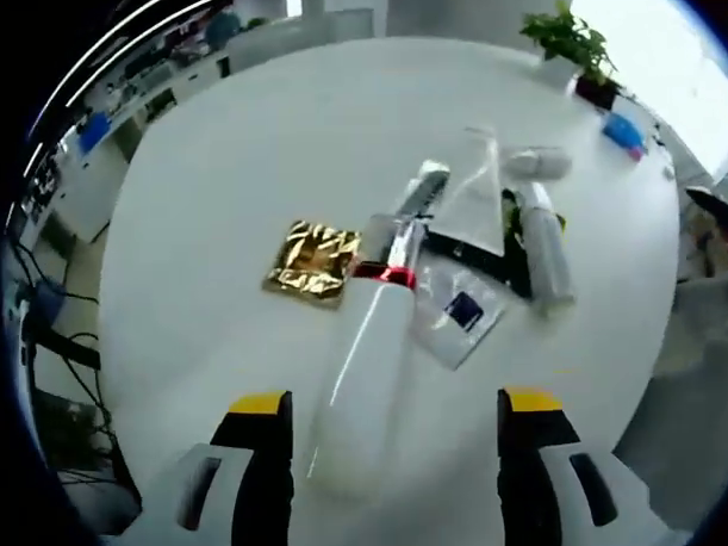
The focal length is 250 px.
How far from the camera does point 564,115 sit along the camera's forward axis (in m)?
0.351

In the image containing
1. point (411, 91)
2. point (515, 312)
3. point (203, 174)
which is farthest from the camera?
point (411, 91)

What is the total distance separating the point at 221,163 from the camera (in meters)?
0.271

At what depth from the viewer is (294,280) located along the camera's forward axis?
182 mm

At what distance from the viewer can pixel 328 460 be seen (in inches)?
4.19

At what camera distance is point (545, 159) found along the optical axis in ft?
0.691

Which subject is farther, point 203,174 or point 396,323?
point 203,174

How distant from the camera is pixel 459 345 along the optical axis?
0.500 ft

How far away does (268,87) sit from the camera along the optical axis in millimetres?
408

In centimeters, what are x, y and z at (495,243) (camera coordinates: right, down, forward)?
(9.9, -2.3, 17.3)

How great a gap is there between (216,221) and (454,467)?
289 millimetres

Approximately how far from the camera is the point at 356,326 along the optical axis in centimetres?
13.3

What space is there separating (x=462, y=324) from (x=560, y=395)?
0.099 m

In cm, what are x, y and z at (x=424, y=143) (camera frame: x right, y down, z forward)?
(6.7, -15.0, 25.8)

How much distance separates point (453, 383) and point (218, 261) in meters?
0.210

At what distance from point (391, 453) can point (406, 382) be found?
48mm

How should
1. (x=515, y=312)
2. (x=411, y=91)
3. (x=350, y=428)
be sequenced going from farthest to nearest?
(x=411, y=91)
(x=515, y=312)
(x=350, y=428)

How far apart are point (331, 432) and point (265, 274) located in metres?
0.126

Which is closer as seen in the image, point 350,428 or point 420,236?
point 350,428

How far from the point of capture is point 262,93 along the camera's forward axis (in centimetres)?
39.1

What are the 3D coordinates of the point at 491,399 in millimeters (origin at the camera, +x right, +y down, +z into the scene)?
(82, 83, 134)

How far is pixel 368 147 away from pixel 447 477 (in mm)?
307

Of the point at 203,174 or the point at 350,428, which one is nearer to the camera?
the point at 350,428
